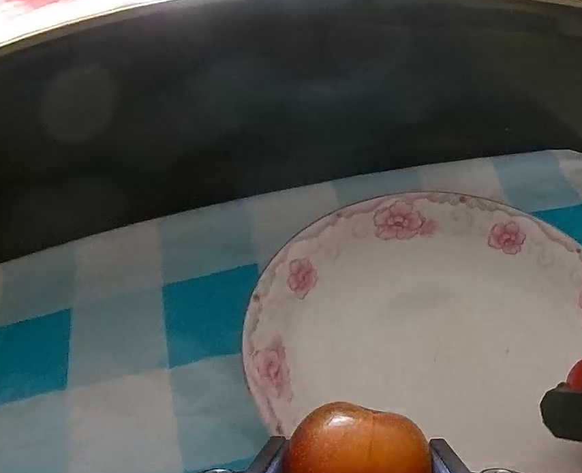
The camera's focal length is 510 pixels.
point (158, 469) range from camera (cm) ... 20.0
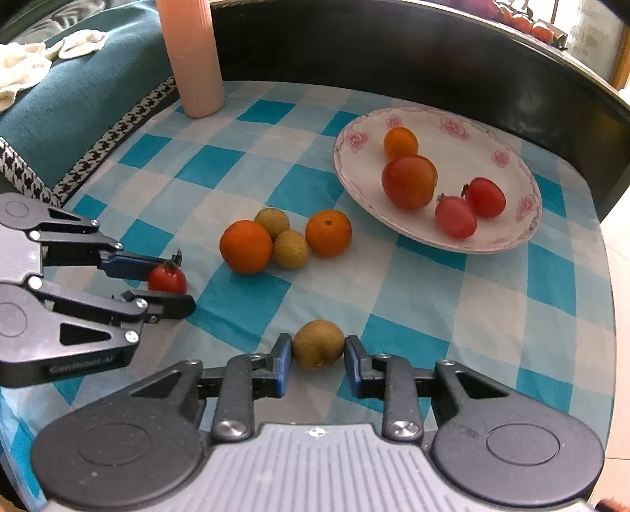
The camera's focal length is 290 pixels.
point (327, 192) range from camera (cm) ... 24.1
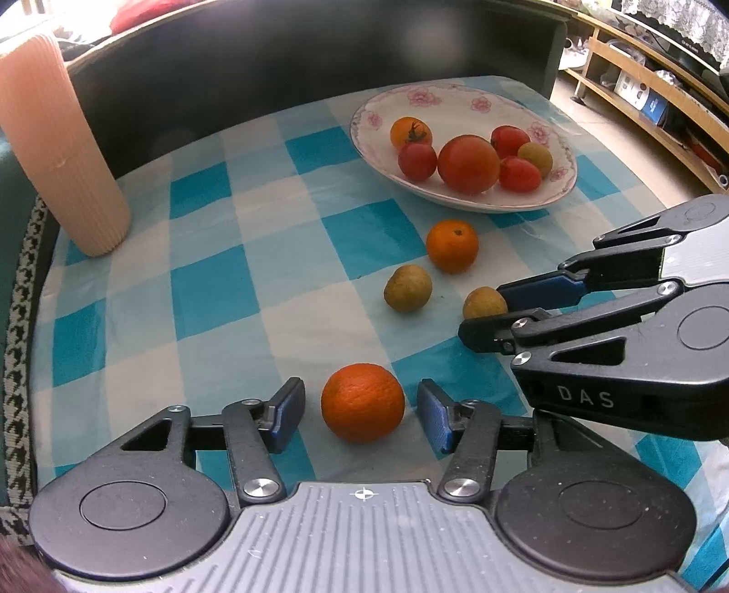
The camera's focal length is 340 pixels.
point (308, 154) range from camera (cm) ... 26.9
